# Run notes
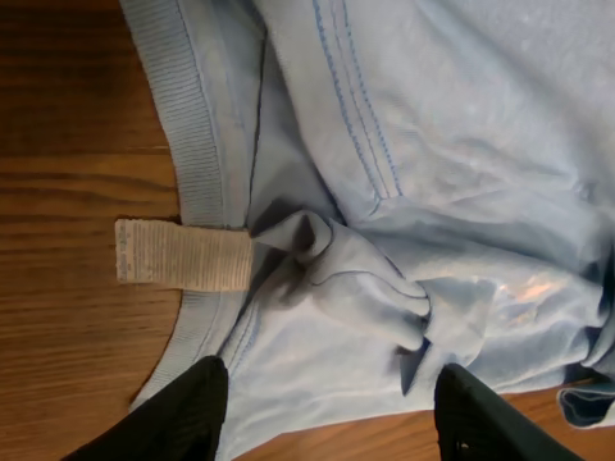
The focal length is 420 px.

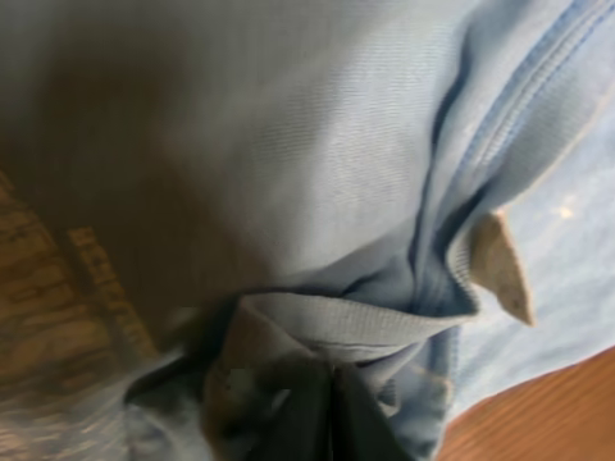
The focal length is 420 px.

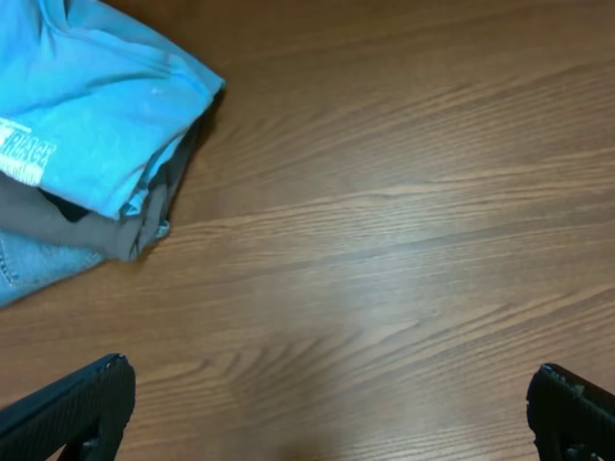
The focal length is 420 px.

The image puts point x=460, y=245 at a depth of 19.2 inches.
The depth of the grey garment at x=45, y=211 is 17.6 inches.
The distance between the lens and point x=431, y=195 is 19.8 inches.
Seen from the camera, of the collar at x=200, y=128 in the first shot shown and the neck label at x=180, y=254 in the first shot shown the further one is the neck label.
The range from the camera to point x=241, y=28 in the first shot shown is 4.9 inches.
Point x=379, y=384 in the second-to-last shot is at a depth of 4.6 inches.
